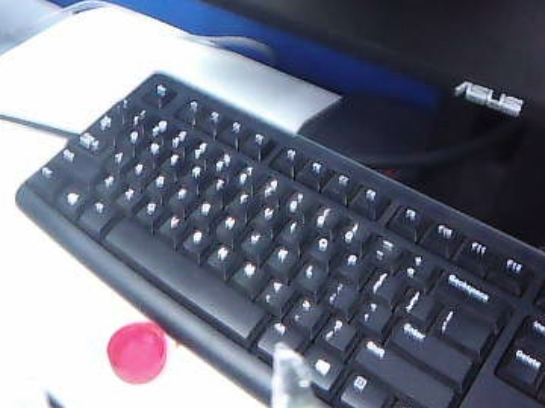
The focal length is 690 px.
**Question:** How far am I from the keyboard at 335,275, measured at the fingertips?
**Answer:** I estimate 30.3 cm.

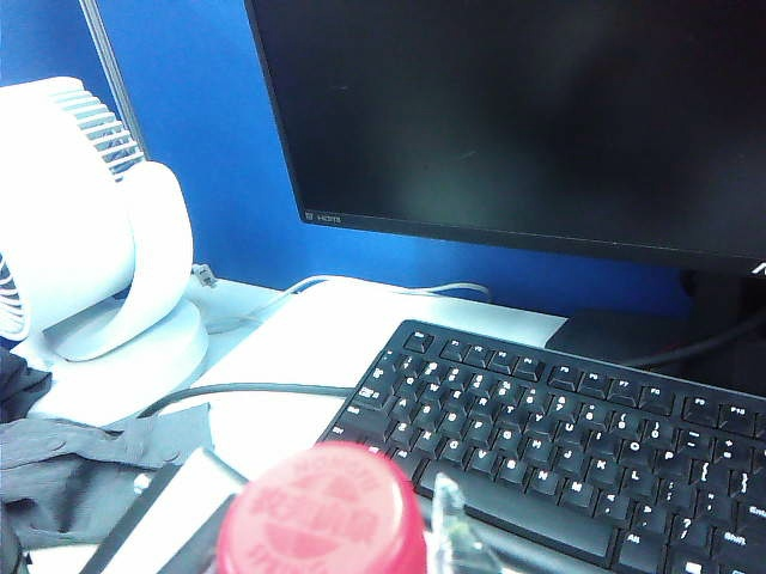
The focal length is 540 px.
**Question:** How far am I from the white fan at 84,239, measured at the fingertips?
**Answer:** I estimate 42.1 cm.

